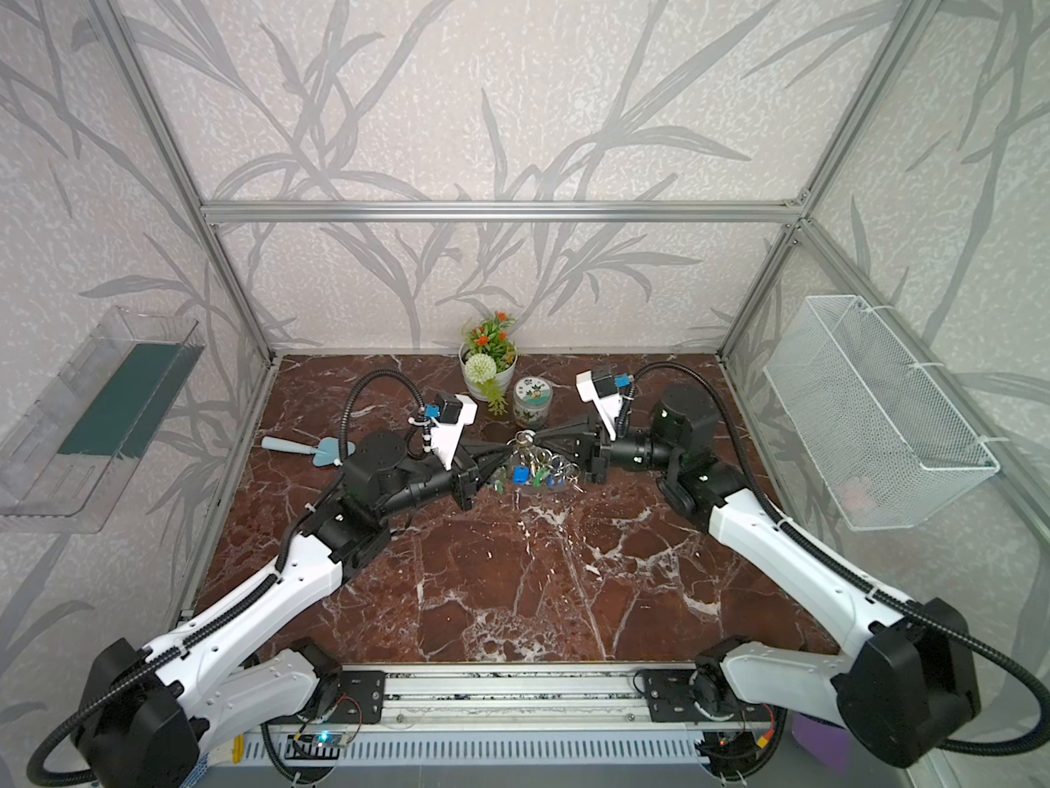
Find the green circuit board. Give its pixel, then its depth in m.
(300, 746), 0.730 m
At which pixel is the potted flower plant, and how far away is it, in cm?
(487, 354), 102.6 cm
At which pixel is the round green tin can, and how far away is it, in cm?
(532, 394), 104.0 cm
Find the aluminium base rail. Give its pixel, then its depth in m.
(443, 699), 0.760 m
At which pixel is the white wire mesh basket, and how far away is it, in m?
(881, 467), 0.784 m
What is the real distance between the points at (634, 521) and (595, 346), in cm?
50.8
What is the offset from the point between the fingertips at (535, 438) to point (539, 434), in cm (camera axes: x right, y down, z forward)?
0.5, -0.6, -0.7
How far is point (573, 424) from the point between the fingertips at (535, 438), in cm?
5.7
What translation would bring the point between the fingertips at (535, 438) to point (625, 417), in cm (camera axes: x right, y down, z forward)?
10.8, -3.3, -6.0
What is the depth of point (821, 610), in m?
0.465
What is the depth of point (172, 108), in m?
0.834
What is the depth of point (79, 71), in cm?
70.2
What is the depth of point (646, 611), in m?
0.841
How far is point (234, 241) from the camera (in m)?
1.037
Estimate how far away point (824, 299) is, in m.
0.821
